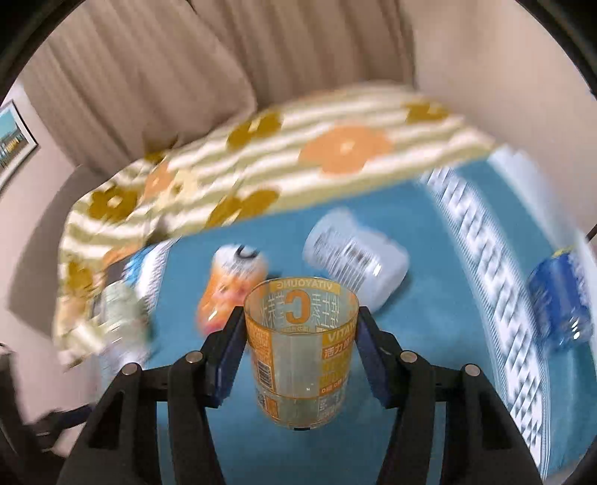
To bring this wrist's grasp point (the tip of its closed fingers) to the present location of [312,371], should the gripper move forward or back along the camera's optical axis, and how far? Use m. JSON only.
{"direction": "back", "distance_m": 0.036}

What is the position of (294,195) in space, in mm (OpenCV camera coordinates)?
(-11, -156, 598)

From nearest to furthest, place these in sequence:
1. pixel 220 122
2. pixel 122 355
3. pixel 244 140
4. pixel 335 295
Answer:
pixel 335 295 < pixel 122 355 < pixel 244 140 < pixel 220 122

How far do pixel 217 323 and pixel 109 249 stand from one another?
3.156 feet

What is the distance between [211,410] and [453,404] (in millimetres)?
219

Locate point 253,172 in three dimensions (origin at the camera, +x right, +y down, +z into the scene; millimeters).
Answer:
(-152, -273, 719)

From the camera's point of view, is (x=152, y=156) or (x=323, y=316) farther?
(x=152, y=156)

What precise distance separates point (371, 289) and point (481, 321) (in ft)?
0.39

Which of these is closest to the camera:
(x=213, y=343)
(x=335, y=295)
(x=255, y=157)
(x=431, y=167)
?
(x=213, y=343)

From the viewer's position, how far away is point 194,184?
0.82m

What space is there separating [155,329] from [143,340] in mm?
25

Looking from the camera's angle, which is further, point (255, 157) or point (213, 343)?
point (255, 157)

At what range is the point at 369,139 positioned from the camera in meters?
0.64

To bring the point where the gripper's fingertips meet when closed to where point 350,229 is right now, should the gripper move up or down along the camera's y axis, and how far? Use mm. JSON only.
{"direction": "up", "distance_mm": 56}

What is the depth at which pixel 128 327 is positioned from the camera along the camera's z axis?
218 mm

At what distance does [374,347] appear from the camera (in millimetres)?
83

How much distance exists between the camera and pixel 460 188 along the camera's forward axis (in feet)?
0.78

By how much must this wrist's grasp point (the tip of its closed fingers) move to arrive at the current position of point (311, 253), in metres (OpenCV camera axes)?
(0.010, -0.037, 0.075)

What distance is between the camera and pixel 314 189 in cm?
58.7

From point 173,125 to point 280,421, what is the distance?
148.4 centimetres

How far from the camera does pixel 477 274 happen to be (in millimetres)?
178

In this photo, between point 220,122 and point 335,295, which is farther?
point 220,122

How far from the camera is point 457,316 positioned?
0.17 m

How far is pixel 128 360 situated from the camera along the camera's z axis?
0.24 metres

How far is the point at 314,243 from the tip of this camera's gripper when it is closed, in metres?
0.08

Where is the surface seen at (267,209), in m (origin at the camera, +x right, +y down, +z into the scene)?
(-0.084, -0.119, 0.599)

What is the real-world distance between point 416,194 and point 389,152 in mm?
412
